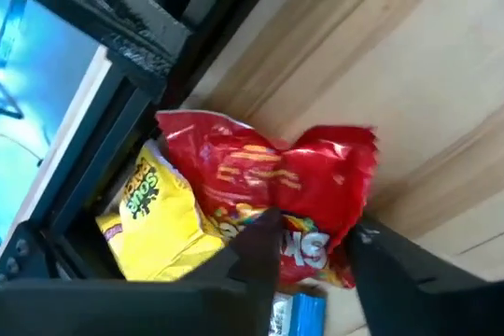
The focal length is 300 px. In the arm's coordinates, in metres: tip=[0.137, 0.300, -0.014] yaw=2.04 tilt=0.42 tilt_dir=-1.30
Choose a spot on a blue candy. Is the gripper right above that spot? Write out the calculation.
Blue candy: at (298, 313)
Spot straight below the gripper: (318, 223)
Error right in the image ≈ -0.005 m
Error up in the image ≈ -0.034 m
Image right, in the arm's axes = (cos(yaw), sin(yaw)) = (cos(2.04), sin(2.04)) = (-0.452, 0.892)
Image up, in the arm's axes = (-sin(yaw), cos(yaw)) = (-0.892, -0.452)
Move = error right × image right + error up × image up = -0.005 × (-0.452, 0.892) + (-0.034) × (-0.892, -0.452) = (0.033, 0.011) m
New position = tip + move = (0.137, 0.300) + (0.033, 0.011) = (0.170, 0.311) m
Length of the move = √(0.033² + 0.011²) = 0.035 m
Lined up (within 0.02 m)? 0.035 ≥ 0.02, so no
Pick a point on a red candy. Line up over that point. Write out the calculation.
Red candy: at (269, 182)
Spot straight below the gripper: (318, 223)
Error right in the image ≈ -0.012 m
Error up in the image ≈ 0.019 m
Image right, in the arm's axes = (cos(yaw), sin(yaw)) = (cos(2.04), sin(2.04)) = (-0.452, 0.892)
Image up, in the arm's axes = (-sin(yaw), cos(yaw)) = (-0.892, -0.452)
Move = error right × image right + error up × image up = -0.012 × (-0.452, 0.892) + 0.019 × (-0.892, -0.452) = (-0.012, -0.019) m
New position = tip + move = (0.137, 0.300) + (-0.012, -0.019) = (0.125, 0.281) m
Length of the move = √((-0.012)² + (-0.019)²) = 0.022 m
Lined up before moving (within 0.02 m)? 0.022 ≥ 0.02, so no
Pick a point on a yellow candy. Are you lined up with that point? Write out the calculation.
Yellow candy: at (154, 219)
Spot straight below the gripper: (318, 223)
Error right in the image ≈ -0.057 m
Error up in the image ≈ 0.001 m
Image right, in the arm's axes = (cos(yaw), sin(yaw)) = (cos(2.04), sin(2.04)) = (-0.452, 0.892)
Image up, in the arm's axes = (-sin(yaw), cos(yaw)) = (-0.892, -0.452)
Move = error right × image right + error up × image up = -0.057 × (-0.452, 0.892) + 0.001 × (-0.892, -0.452) = (0.025, -0.051) m
New position = tip + move = (0.137, 0.300) + (0.025, -0.051) = (0.162, 0.249) m
Length of the move = √(0.025² + (-0.051)²) = 0.057 m
Lined up (within 0.02 m)? 0.057 ≥ 0.02, so no
